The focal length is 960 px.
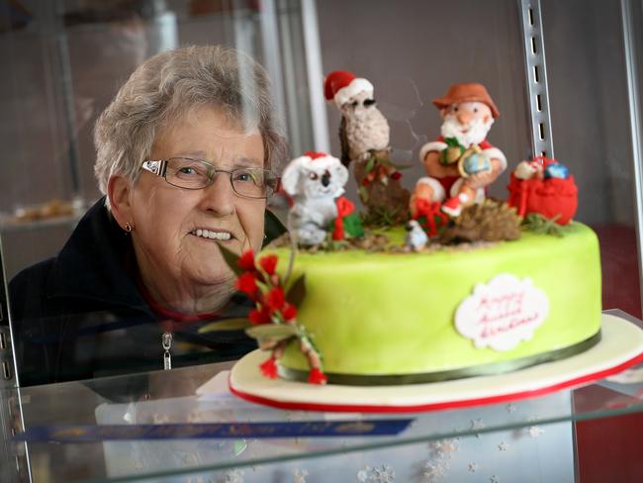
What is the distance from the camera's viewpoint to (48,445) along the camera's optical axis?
41.1 inches

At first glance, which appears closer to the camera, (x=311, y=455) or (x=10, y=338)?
(x=311, y=455)

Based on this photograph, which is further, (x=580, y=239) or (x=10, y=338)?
(x=10, y=338)

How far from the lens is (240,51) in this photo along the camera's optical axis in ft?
4.46

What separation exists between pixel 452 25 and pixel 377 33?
0.37 feet

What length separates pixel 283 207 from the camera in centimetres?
136

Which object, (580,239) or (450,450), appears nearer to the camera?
(580,239)

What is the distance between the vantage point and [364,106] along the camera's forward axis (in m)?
1.08

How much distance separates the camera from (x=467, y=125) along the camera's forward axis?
1037 mm

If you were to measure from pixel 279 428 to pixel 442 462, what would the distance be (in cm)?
42

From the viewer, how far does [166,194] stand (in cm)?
135

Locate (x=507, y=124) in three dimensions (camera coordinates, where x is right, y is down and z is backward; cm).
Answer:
(27, -17, -139)

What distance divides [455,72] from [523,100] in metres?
0.11

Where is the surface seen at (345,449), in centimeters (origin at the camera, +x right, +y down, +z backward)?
(2, 19, -90)

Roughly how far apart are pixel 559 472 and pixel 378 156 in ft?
1.90

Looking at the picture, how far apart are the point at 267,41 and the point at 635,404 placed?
28.0 inches

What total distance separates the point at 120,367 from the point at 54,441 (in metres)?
0.38

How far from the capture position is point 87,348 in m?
1.42

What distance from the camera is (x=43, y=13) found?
1303 mm

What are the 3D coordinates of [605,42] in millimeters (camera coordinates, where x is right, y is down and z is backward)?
(410, -288, -1392)

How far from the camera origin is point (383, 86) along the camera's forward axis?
4.50 ft
